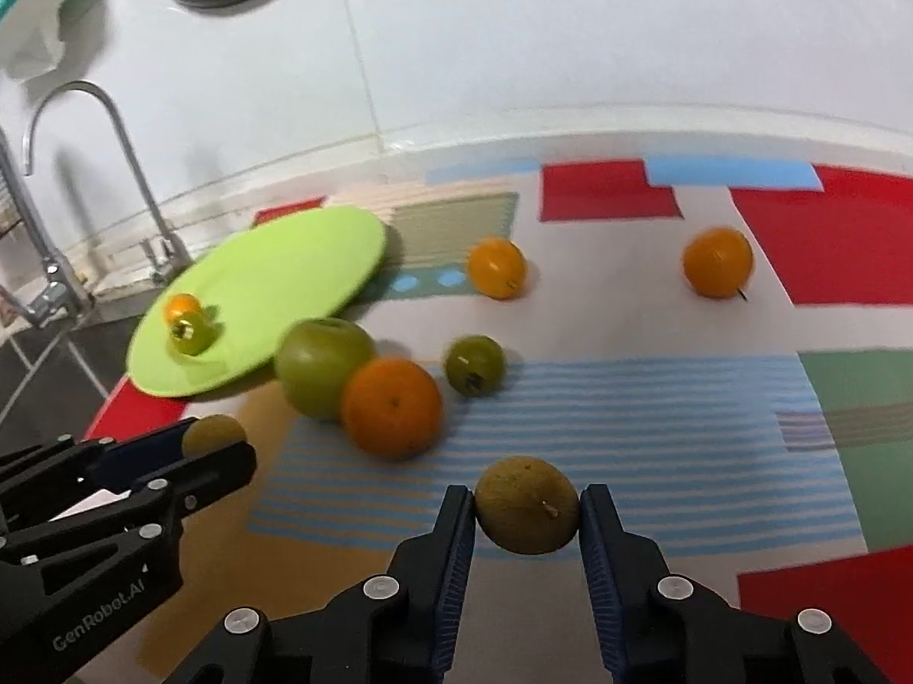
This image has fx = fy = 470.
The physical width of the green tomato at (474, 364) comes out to 27 mm.
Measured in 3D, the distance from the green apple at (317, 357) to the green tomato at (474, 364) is 69 mm.
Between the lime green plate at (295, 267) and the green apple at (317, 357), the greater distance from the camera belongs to the lime green plate.
